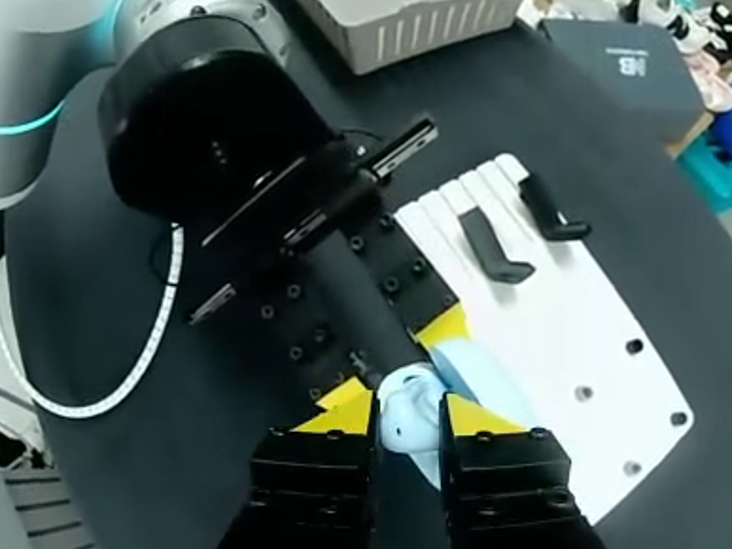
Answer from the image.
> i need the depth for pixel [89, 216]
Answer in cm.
That's 34.4 centimeters.
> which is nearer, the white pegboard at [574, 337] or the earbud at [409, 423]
The earbud is nearer.
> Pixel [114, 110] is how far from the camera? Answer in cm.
9.3 centimeters or so.
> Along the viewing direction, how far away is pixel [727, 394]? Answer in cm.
24.8 centimeters, roughly.
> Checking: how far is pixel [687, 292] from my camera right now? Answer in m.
It's roughly 0.282 meters from the lens.
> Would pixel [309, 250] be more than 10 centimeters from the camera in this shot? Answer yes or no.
Yes
